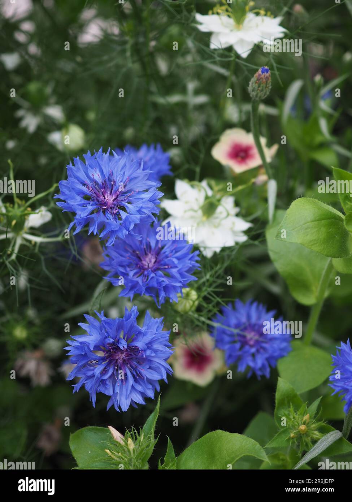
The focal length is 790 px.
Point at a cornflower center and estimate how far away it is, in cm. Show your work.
Location: (108, 194)
Edges: (86, 186), (126, 200)
Size in pixels = sqrt((126 - 86)**2 + (200 - 186)**2) = 42 px
Real size ~ 1.6 cm
Distance from the camera = focal length * real size / size in pixels = 790 * 1.6 / 42 = 30.1 cm
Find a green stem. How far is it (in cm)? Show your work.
Location: (318, 303)
Edges: (306, 344), (330, 258)
Size in pixels = sqrt((330 - 306)**2 + (344 - 258)**2) = 89 px
Real size ~ 3.9 cm
Distance from the camera = focal length * real size / size in pixels = 790 * 3.9 / 89 = 34.6 cm
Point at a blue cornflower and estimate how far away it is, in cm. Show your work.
Location: (120, 358)
Edges: (70, 362), (172, 351)
Size in pixels = sqrt((172 - 70)**2 + (362 - 351)**2) = 103 px
Real size ~ 3.7 cm
Distance from the camera = focal length * real size / size in pixels = 790 * 3.7 / 103 = 28.4 cm
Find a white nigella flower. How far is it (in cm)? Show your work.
Location: (239, 28)
Edges: (197, 25), (283, 31)
Size in pixels = sqrt((283 - 197)**2 + (31 - 25)**2) = 86 px
Real size ~ 3.8 cm
Distance from the camera = focal length * real size / size in pixels = 790 * 3.8 / 86 = 34.9 cm
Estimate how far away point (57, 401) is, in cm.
40.8
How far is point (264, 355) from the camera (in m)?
0.339
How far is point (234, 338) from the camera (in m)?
0.346
